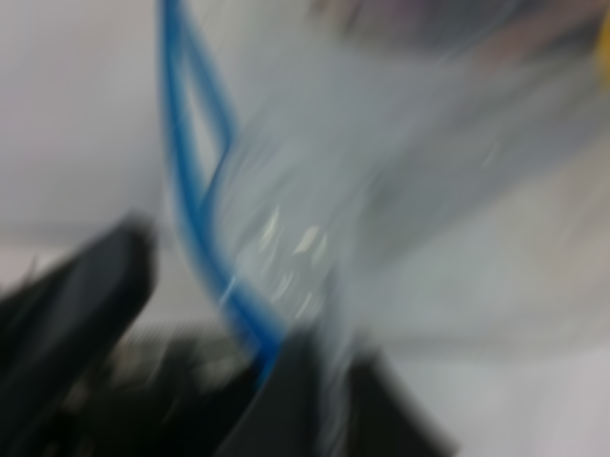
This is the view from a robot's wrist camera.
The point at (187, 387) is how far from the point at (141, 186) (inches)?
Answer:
16.4 inches
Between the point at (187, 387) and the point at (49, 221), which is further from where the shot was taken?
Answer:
the point at (49, 221)
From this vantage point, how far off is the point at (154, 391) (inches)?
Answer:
22.7 inches
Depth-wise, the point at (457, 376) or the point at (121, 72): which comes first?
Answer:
the point at (457, 376)
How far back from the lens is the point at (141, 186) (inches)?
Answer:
35.4 inches
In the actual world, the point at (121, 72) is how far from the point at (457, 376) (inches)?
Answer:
25.2 inches
